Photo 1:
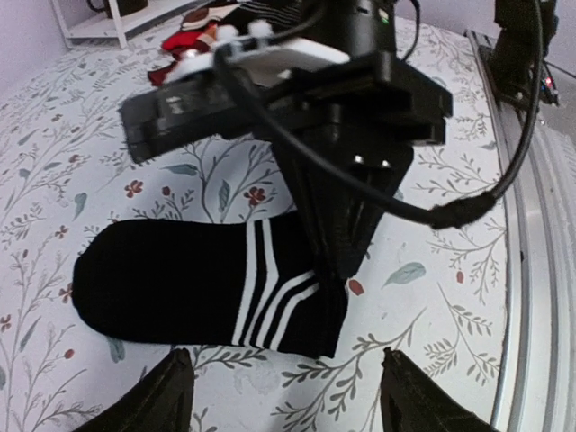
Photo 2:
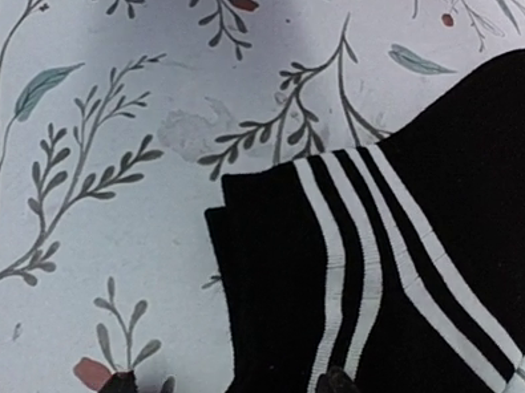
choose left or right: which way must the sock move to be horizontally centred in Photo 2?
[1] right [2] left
[2] left
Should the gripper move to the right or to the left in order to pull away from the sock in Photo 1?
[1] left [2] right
[2] right
